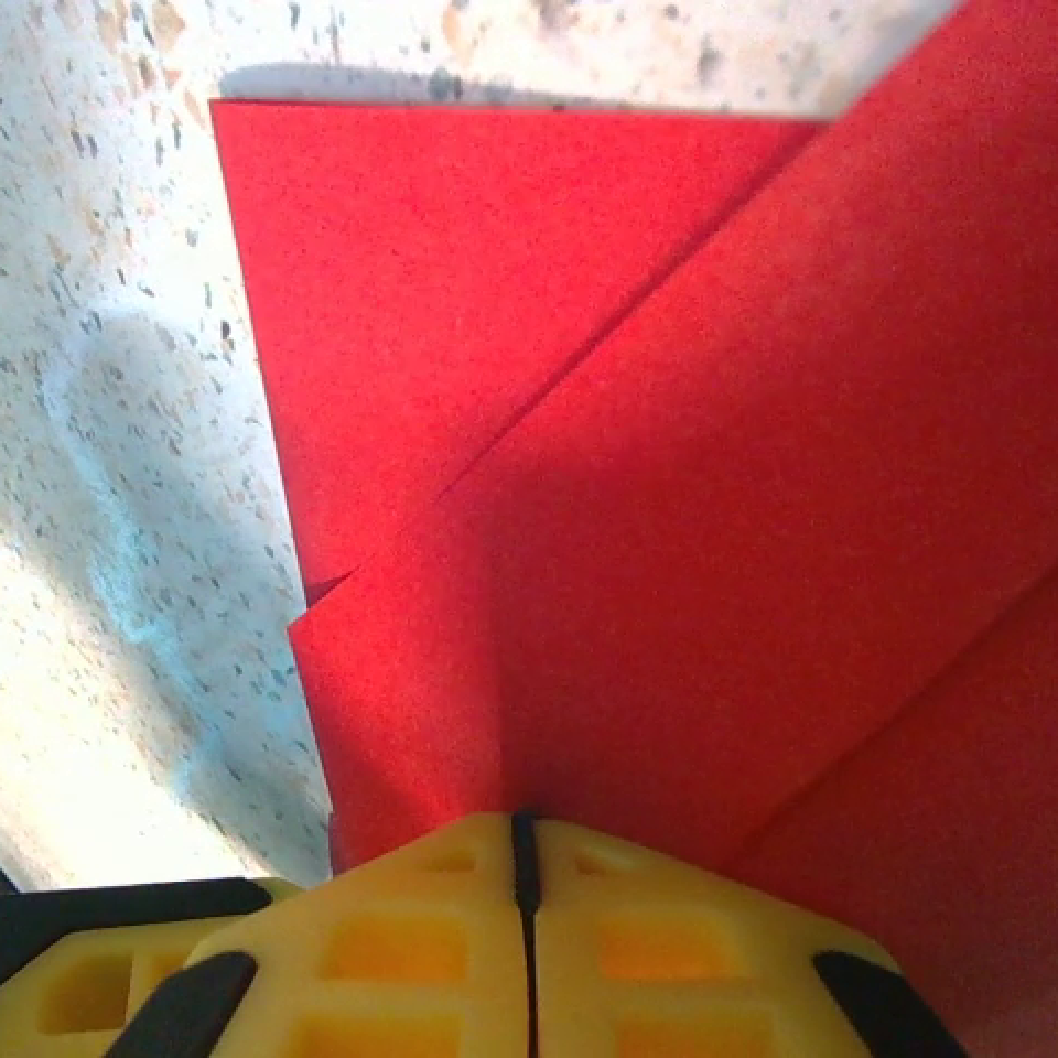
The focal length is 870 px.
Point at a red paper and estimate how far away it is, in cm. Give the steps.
Location: (843, 439)
Opposite edges: (653, 295), (974, 638)
Size in the image = √((974 − 653)² + (638 − 295)²) = 470 px
True size ≈ 2.8 cm
Depth = focal length × true size ÷ size in the image = 870 × 2.8 ÷ 470 = 5.2 cm
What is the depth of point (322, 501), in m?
0.091
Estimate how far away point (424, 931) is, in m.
0.070
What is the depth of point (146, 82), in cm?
8.1
